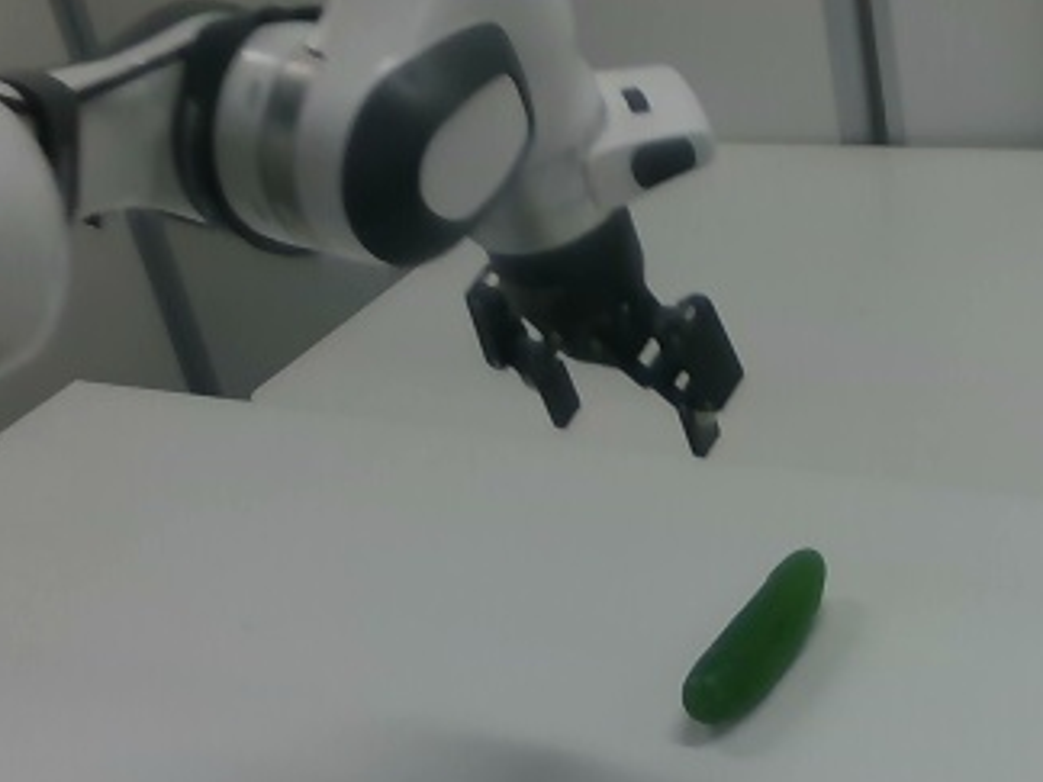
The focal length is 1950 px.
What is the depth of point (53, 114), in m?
0.793
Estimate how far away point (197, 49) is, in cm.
84.9
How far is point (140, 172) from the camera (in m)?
0.847
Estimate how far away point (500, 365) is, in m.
1.083
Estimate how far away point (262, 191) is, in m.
0.834
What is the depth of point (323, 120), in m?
0.805
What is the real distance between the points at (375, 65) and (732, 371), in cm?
28.3
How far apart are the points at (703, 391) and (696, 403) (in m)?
0.020
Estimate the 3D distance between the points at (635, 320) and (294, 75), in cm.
23.9
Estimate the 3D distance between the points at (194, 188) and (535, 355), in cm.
24.0
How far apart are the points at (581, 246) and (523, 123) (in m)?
0.107
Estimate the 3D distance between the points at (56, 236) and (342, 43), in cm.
19.9
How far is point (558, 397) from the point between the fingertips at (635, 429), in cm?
4.8
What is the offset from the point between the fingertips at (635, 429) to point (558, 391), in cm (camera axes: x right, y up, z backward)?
-4.3, 2.2, -0.3
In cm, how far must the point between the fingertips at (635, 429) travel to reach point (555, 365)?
5.7
